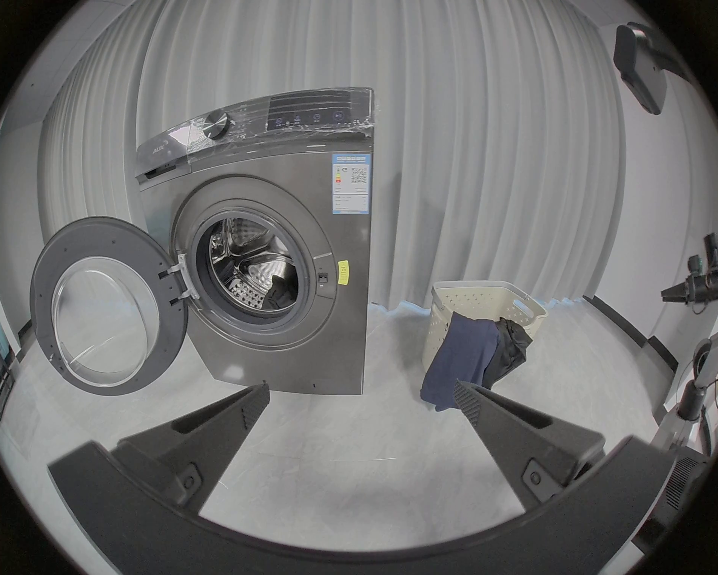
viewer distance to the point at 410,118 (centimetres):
65.1
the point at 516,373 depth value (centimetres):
67.9
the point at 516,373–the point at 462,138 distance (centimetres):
108.5
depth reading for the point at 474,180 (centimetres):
78.9
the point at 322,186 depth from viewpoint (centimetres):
32.7
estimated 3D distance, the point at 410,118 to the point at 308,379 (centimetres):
107.9
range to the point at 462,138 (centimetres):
69.5
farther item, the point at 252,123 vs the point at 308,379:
point at 308,379
